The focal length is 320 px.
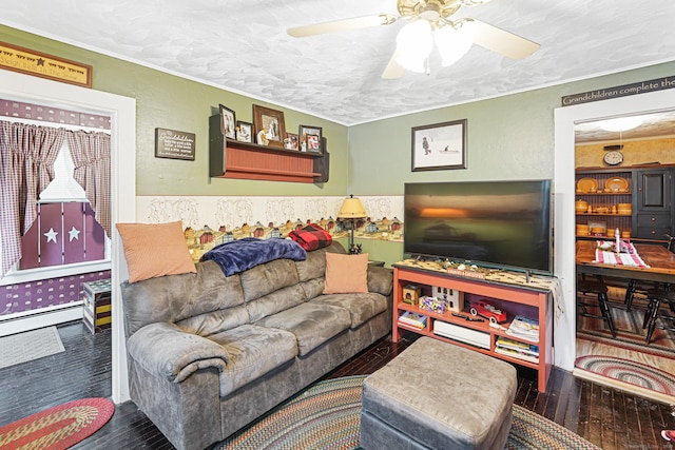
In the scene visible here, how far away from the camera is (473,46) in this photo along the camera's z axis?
83.6 inches

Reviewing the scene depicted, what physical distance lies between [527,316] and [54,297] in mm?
4981

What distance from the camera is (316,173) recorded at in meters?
3.75

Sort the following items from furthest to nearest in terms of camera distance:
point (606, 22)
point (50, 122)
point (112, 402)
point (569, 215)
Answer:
1. point (50, 122)
2. point (569, 215)
3. point (112, 402)
4. point (606, 22)

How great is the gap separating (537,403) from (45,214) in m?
5.04

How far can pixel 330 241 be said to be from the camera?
3617 mm

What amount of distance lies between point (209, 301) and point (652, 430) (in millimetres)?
2973

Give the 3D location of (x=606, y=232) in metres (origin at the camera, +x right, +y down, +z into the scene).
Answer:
(4.38, 0.12, 5.25)

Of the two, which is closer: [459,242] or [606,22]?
[606,22]

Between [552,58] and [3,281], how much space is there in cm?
534

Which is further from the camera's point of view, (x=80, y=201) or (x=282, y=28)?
(x=80, y=201)

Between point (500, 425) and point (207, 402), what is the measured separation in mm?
1511

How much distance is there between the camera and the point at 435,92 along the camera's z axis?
9.69 ft

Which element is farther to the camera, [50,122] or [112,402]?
[50,122]

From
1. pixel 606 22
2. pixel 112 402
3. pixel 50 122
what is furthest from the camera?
pixel 50 122

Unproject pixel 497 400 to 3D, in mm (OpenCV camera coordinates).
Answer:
(799, 880, 1616)

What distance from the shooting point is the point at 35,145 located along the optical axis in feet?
10.8

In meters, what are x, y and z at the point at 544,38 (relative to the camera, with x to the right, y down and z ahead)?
(1.28, -1.16, 2.00)

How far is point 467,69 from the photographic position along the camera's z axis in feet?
8.05

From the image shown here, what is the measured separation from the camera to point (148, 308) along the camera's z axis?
81.9 inches

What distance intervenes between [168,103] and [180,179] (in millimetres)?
591

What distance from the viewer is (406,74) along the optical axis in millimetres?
2570

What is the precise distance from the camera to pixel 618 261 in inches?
122
